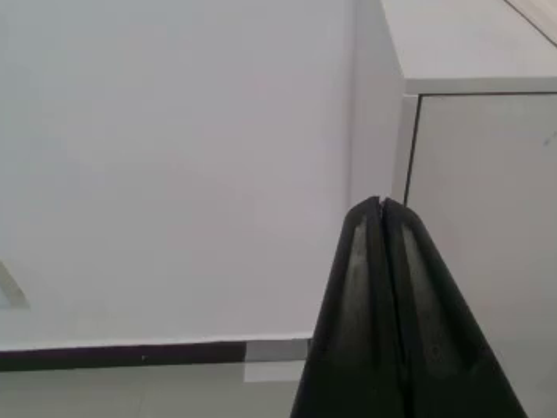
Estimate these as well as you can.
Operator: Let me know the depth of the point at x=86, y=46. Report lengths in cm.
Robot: 63.7 cm
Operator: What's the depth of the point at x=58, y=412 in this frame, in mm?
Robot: 1030 mm
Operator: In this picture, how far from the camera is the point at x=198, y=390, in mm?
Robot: 1041 mm
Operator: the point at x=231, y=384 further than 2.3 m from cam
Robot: No
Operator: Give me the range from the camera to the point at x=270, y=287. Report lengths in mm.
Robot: 925 mm
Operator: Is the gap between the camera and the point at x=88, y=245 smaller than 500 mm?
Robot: No
